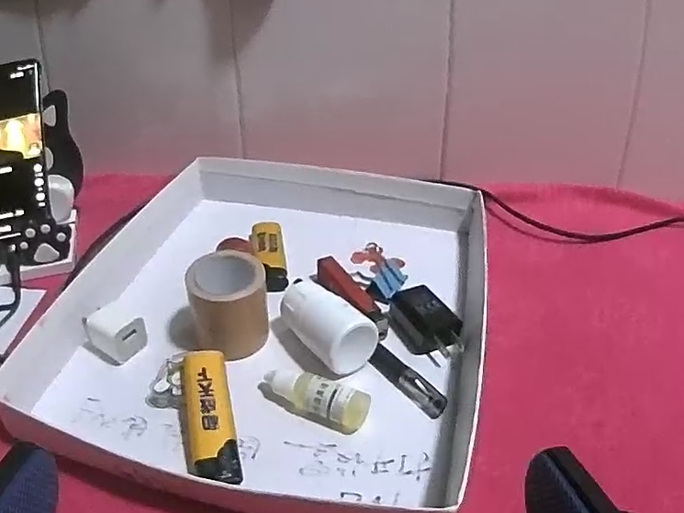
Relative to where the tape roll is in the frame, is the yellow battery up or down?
Down.
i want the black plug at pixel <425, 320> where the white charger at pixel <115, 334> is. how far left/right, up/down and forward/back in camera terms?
Left: 188mm, down: 8mm, back: 10mm.
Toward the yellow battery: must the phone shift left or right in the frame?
Right.
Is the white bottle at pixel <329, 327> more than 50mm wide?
No.
